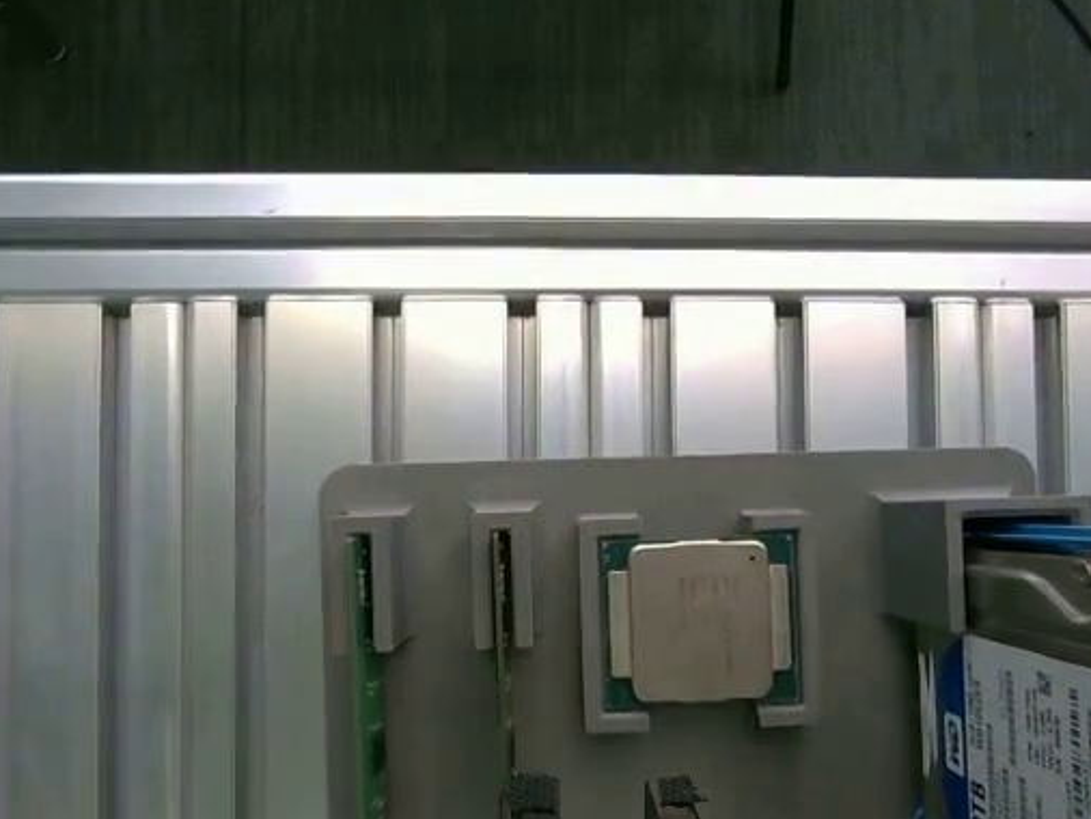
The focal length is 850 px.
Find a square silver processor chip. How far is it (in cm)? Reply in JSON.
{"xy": [699, 593], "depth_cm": 22.9}
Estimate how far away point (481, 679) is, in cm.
23.8
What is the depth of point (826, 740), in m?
0.242
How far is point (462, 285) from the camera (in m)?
0.251
